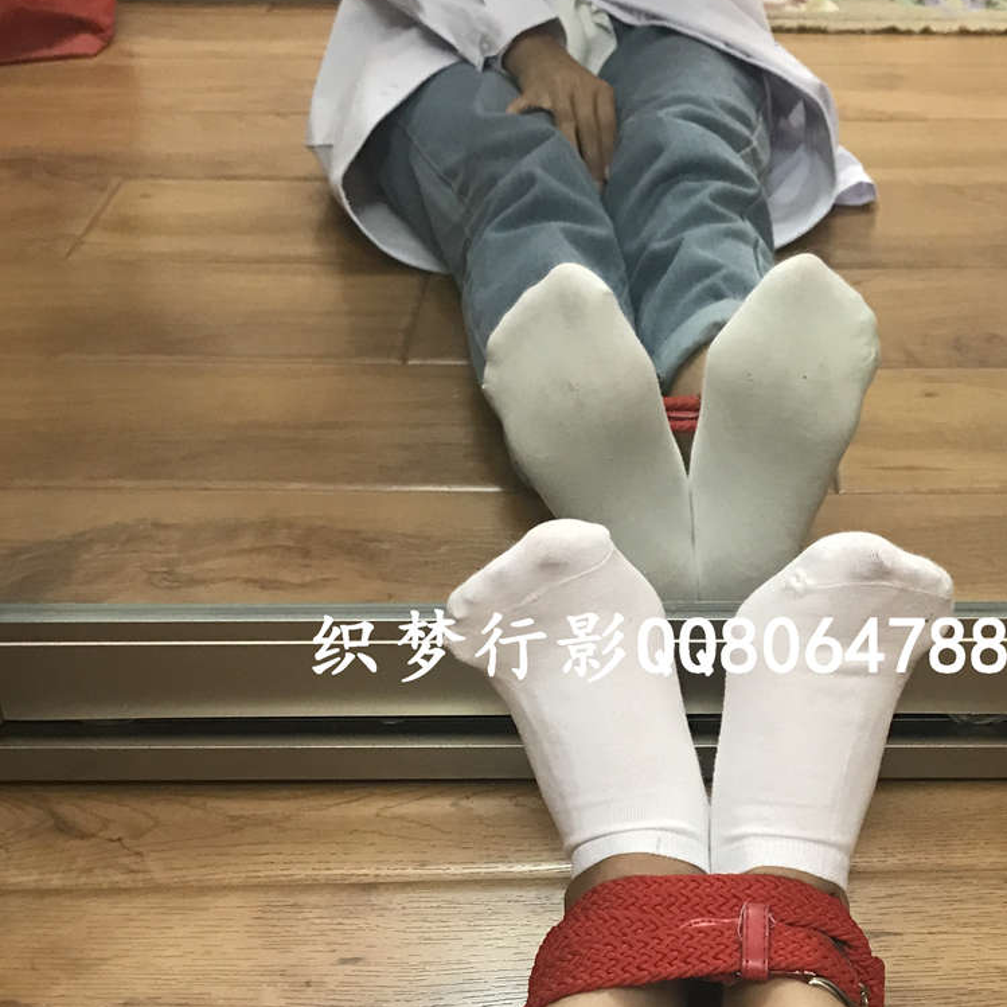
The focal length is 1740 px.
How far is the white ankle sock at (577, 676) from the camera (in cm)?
74.8
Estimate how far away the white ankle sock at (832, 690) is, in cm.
74.7
